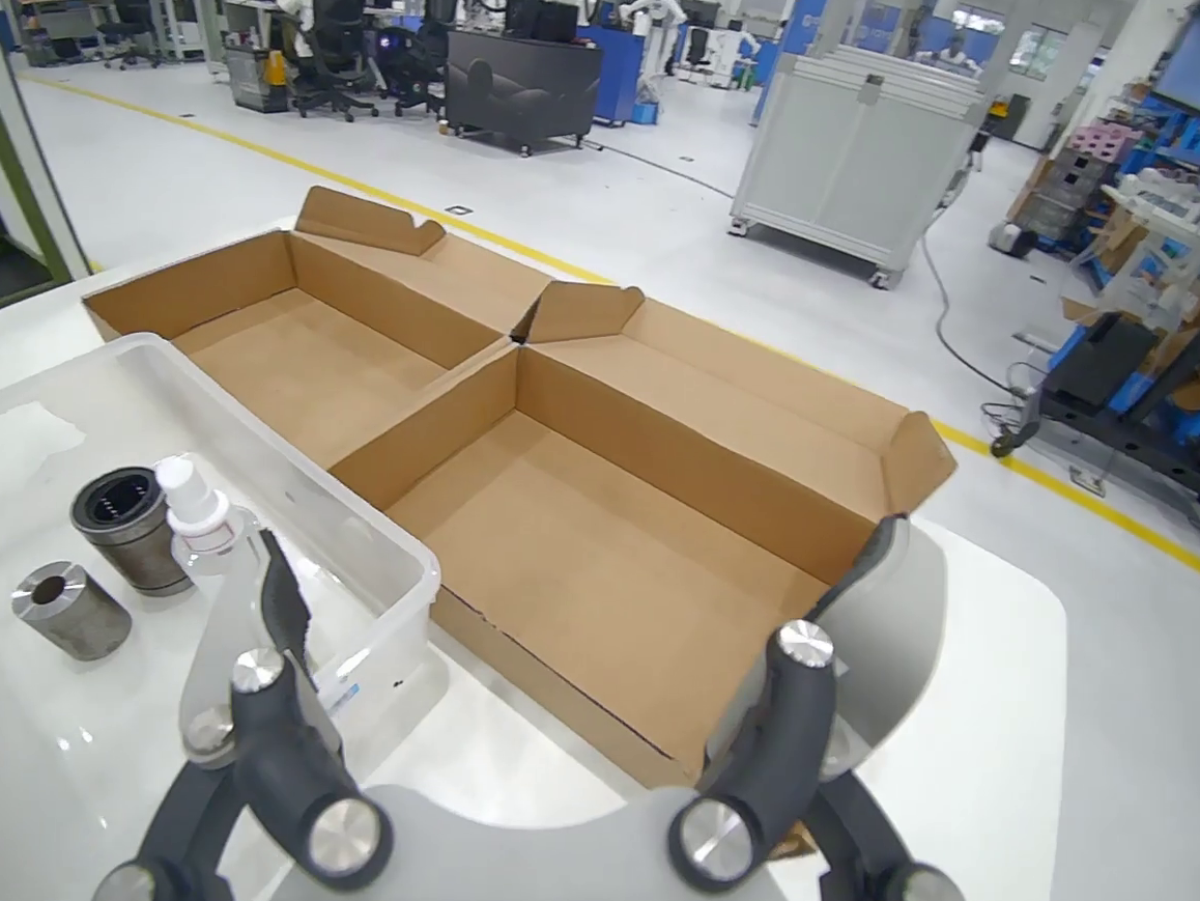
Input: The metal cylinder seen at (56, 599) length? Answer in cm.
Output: 6.3 cm
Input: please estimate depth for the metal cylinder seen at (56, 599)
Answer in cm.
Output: 26.0 cm
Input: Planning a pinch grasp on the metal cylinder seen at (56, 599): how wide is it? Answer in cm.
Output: 4.0 cm
